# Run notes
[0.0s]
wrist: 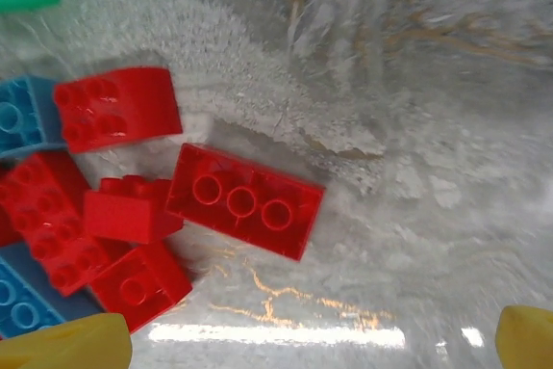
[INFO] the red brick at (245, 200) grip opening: 3 cm
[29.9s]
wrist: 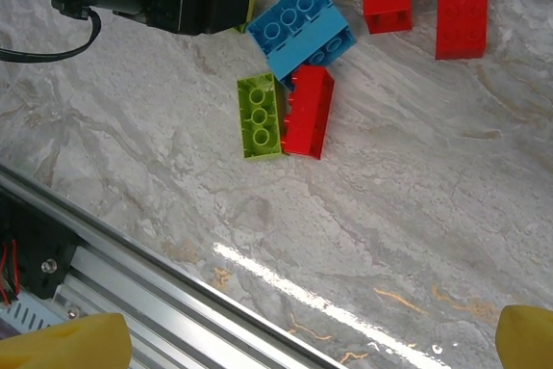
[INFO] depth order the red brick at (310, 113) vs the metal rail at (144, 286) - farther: the metal rail
